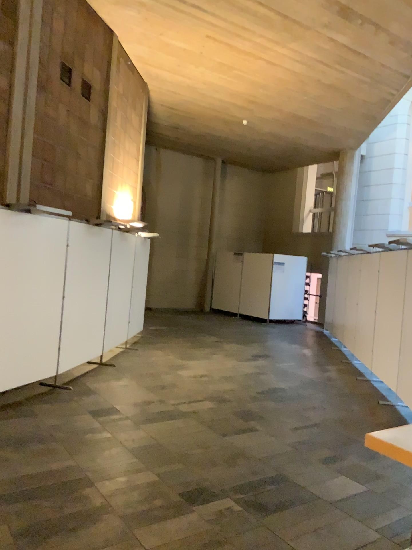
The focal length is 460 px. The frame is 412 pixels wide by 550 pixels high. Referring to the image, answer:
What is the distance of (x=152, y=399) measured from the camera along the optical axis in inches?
191

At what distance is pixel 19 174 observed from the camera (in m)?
4.86

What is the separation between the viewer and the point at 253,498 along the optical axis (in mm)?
3082

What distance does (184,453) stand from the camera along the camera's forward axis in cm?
365

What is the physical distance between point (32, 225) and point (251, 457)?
10.3ft

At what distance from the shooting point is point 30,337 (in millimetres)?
4793

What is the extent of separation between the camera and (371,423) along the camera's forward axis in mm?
4656

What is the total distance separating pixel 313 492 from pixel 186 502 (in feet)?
3.03

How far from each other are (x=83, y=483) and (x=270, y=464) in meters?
1.44

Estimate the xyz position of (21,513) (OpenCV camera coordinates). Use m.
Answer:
(-1.08, 1.44, 2.69)

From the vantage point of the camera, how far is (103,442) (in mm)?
3719

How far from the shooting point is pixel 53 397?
466cm

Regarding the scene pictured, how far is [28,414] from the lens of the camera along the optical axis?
417cm

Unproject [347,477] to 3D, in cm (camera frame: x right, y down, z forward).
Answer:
(108, 158, 347)

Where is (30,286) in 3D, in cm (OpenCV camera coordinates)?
(-183, 18, 477)
